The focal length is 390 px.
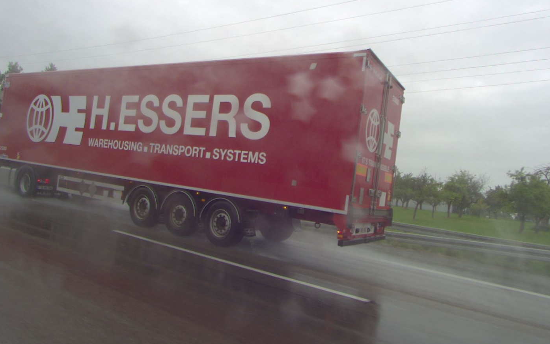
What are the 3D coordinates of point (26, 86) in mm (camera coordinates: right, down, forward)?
(-8231, -2713, 13498)

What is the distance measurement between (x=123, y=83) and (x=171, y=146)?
2.69 meters

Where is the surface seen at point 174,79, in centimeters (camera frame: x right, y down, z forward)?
(-244, -216, 969)

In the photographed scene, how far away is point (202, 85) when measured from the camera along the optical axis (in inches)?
361

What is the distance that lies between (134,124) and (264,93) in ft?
13.2

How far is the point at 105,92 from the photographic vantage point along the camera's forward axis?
36.7 feet

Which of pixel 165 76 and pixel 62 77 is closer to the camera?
pixel 165 76

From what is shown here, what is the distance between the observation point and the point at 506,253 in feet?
37.2

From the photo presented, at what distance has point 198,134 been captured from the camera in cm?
908

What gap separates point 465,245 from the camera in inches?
474

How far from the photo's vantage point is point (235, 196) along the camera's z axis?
8.30 meters

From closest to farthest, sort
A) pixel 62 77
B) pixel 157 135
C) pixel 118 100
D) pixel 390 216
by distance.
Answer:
pixel 390 216
pixel 157 135
pixel 118 100
pixel 62 77

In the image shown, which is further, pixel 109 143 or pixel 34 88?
pixel 34 88

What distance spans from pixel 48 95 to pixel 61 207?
3.59 meters

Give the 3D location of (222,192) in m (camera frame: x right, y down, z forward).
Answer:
(-1.13, 0.44, 8.52)

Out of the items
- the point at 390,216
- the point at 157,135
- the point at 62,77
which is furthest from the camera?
the point at 62,77

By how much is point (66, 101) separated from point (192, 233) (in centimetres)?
635

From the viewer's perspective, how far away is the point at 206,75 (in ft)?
30.0

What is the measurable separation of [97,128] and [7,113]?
5624 mm

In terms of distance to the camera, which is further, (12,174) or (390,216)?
(12,174)

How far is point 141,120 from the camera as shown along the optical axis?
33.5ft

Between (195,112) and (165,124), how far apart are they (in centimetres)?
101

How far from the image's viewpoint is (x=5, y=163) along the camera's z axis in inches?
563
